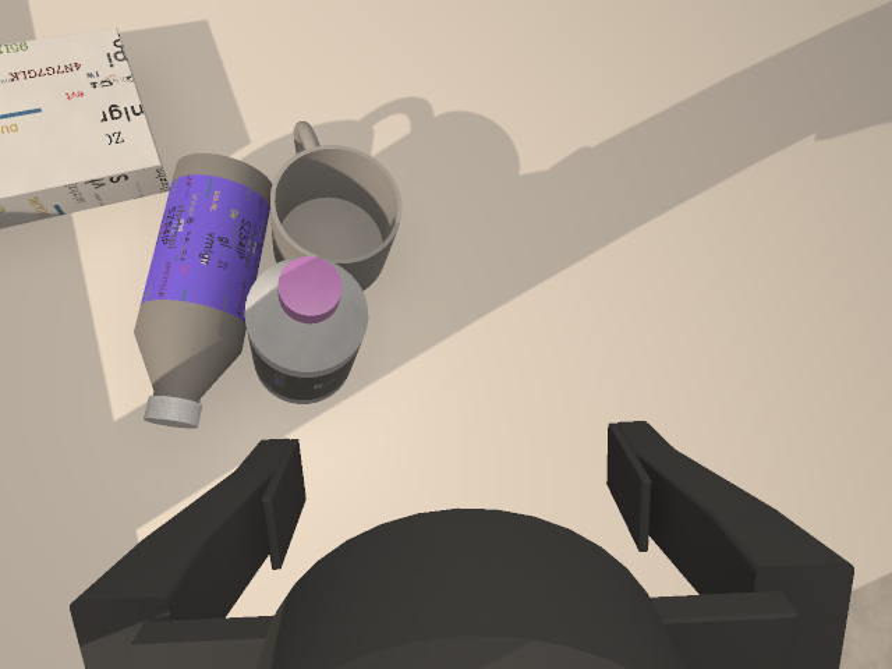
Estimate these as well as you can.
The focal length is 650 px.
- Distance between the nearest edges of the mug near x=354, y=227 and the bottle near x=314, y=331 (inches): 0.4 inches
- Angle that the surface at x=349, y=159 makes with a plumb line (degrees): 1 deg
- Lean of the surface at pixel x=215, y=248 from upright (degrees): 74 deg
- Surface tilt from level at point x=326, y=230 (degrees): 0 deg
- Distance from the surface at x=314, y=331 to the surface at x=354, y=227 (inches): 6.4 inches
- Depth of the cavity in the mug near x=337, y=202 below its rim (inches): 2.5 inches
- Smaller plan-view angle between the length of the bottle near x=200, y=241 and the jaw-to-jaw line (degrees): 82 deg
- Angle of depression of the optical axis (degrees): 69 deg
